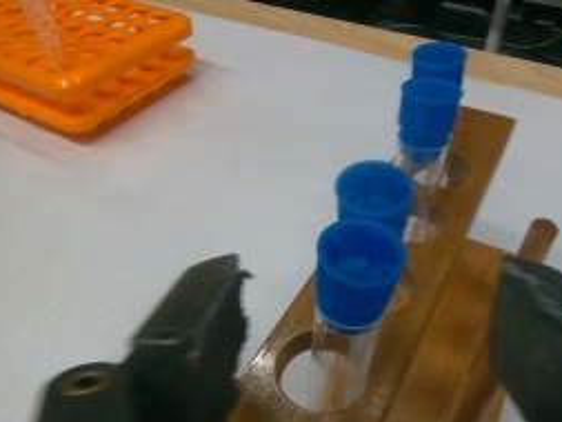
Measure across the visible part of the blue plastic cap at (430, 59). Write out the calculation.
Actual span ≈ 1.6 cm
Edge pixels: (411, 55), (464, 66)
Apparent span = √((464 - 411)² + (66 - 55)²) = 54 px
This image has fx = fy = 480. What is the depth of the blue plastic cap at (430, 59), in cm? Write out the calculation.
Depth = focal length × actual span / apparent span = 480 × 1.6 / 54 = 14.2 cm
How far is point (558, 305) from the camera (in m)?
0.08
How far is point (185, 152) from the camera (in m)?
0.33
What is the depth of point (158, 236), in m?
0.27
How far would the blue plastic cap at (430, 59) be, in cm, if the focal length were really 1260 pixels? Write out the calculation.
Depth = focal length × actual span / apparent span = 1260 × 1.6 / 54 = 37.3 cm
